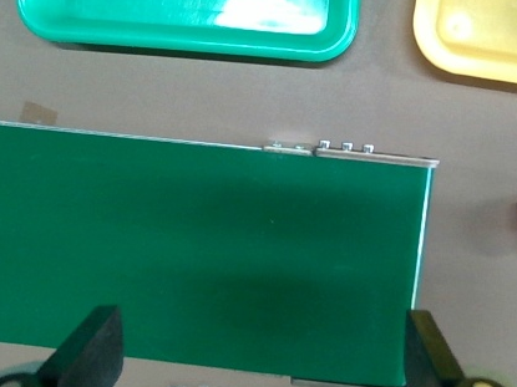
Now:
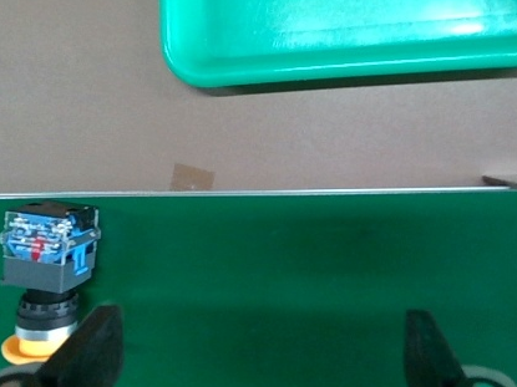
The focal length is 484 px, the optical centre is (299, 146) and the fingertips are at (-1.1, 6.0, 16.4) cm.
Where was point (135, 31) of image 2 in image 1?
out of view
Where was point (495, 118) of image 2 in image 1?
[282, 97]
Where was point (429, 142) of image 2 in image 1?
[231, 109]
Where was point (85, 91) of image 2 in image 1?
out of view
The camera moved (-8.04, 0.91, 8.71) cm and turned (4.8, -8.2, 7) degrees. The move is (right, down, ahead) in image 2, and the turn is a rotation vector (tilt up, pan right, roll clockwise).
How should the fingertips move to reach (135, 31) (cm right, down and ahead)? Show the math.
Match in image 1: out of view, so can't triangulate
Estimated depth ≈ 33.2 cm
Right of the camera ≈ -11.4 cm
Down from the camera ≈ -7.9 cm
Offset = (right, down, depth) − fingertips = (-11.4, -7.9, 33.2) − (-1.1, 6.0, 16.4) = (-10.3, -13.9, 16.8) cm
Between the fingers? no
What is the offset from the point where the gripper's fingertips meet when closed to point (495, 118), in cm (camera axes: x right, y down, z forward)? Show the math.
Match in image 1: (282, 97)
Lens distortion: small
Corrected for the turn = (282, 97) rotated by (-4.8, 8.2, -7) degrees = (348, 136)
Parallax in x = 348 − 495 = -147 px
Pixels from centre = 348 − 299 = 49 px
Depth = (focal length × move right − pixels from centre × move ahead) / parallax = (484 × (-8.04) − 49 × 8.71) / (-147) = (-3891.36 − 426.79) / (-147) = -4318.15 / (-147) = 29.4 cm
Right of the camera = (x − centre x) × depth / focal length = (495 − 299) × 29.4 / 484 = 11.9 cm
Down from the camera = (y − centre y) × depth / focal length = (118 − 146) × 29.4 / 484 = -1.7 cm
Offset = (right, down, depth) − fingertips = (11.9, -1.7, 29.4) − (-1.1, 6.0, 16.4) = (13.0, -7.7, 13.0) cm
Between the fingers? no
